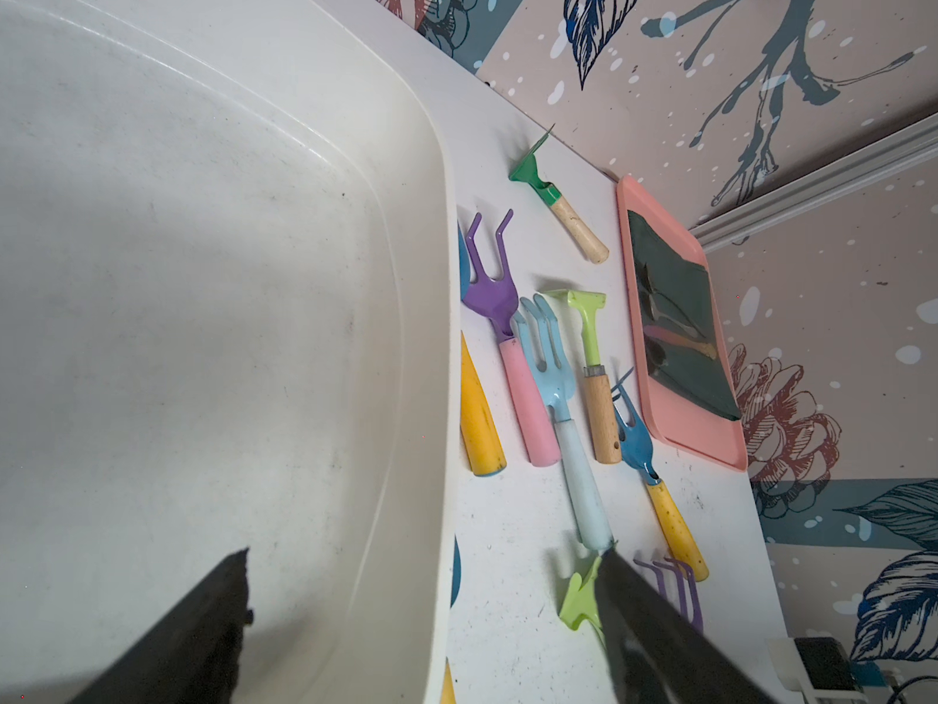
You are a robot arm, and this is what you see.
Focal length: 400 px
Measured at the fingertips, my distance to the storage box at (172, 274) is 19 centimeters.
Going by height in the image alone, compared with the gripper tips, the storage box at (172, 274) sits higher.
